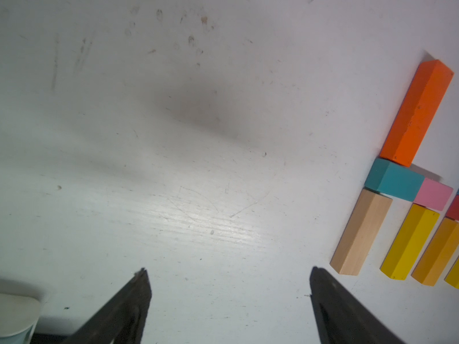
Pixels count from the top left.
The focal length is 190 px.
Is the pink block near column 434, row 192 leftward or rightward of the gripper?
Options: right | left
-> right
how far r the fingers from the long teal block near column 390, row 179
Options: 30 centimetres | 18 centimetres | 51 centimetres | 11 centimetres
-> 18 centimetres
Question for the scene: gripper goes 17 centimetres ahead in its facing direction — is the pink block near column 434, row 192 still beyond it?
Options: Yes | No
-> No
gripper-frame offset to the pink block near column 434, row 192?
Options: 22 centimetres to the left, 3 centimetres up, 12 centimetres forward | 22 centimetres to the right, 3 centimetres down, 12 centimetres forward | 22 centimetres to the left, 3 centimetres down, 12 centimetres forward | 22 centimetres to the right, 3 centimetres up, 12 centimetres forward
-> 22 centimetres to the right, 3 centimetres down, 12 centimetres forward
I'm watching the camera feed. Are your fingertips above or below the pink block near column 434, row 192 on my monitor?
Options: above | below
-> below
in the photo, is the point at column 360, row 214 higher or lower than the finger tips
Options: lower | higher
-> higher
